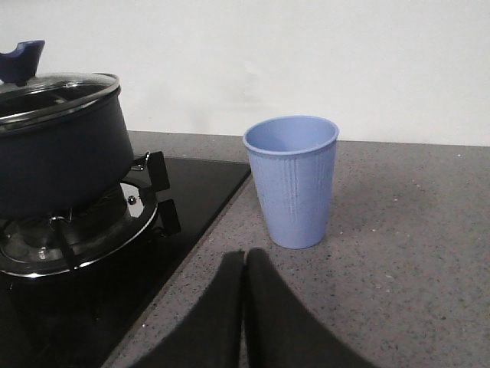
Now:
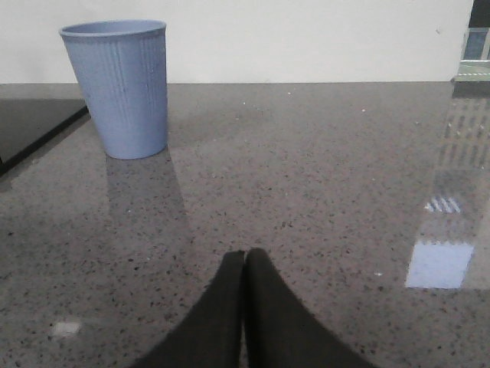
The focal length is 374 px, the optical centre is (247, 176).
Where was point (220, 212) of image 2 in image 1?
[390, 344]
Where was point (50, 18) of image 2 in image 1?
[218, 80]
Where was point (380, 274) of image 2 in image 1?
out of view
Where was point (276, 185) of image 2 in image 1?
[451, 313]
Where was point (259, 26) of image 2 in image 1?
[422, 87]
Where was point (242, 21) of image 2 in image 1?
[402, 82]
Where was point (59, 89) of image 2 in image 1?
[220, 144]
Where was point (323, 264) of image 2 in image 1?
out of view
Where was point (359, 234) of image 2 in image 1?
out of view
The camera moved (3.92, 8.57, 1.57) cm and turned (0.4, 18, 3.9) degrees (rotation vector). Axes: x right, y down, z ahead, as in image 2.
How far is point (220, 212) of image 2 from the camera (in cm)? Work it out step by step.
Match in image 1: (390, 344)
Lens distortion: small
With the camera's turn undone = (390, 344) rotated by (-0.4, -18, -3.9) degrees = (277, 330)
Shift in y = 330 - 212 = 118 px
Pixels from centre = 330 - 176 = 154 px
Depth = (focal length × move down - pixels from centre × move ahead) / shift = (374 × 8.57 - 154 × 1.57) / 118 = (3205.18 - 241.78) / 118 = 2963.4 / 118 = 25.1 cm
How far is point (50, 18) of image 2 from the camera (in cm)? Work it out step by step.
Match in image 1: (218, 80)
Lens distortion: small
With the camera's turn undone = (218, 80) rotated by (-0.4, -18, -3.9) degrees = (86, 82)
Shift in y = 82 - 18 = 64 px
Pixels from centre = 82 - 176 = -94 px
Depth = (focal length × move down - pixels from centre × move ahead) / shift = (374 × 8.57 - (-94) × 1.57) / 64 = (3205.18 - (-147.58)) / 64 = 3352.76 / 64 = 52.4 cm
